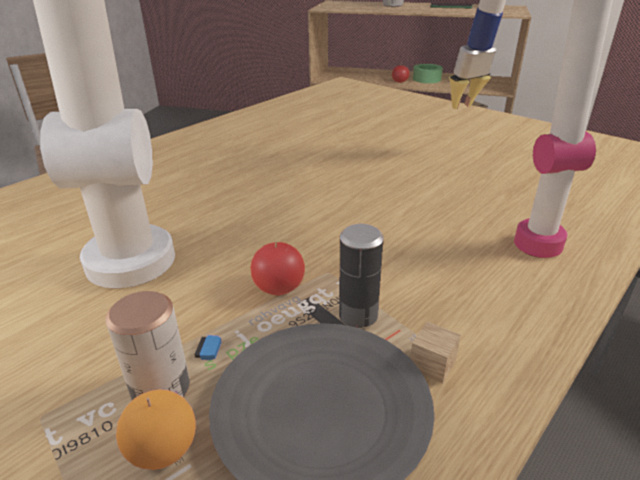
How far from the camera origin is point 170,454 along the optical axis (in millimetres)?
461

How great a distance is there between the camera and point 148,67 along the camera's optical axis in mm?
4041

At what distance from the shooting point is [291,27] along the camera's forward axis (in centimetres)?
361.2

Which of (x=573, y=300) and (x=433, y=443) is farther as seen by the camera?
(x=573, y=300)

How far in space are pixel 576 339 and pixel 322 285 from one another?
0.343 metres

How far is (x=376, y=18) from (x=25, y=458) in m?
3.479

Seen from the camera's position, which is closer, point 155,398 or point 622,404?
point 155,398

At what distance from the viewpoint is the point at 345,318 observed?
0.647m

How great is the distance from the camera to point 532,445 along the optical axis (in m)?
0.508

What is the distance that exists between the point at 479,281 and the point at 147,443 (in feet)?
1.639

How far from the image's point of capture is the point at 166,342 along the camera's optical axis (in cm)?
50.5

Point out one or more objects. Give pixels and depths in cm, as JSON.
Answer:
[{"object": "plate", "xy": [321, 408], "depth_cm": 54.1}, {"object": "can", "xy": [360, 274], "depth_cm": 59.8}]

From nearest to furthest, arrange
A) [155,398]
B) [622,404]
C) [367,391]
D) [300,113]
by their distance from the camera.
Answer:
[155,398], [367,391], [300,113], [622,404]

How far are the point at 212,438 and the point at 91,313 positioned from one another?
298 mm

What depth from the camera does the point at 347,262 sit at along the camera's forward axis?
1.958ft

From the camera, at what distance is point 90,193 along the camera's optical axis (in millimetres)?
673

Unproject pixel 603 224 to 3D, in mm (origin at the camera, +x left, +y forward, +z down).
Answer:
(-494, 864, -27)

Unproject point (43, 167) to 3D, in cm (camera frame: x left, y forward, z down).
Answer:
(116.9, 209.5, -30.7)
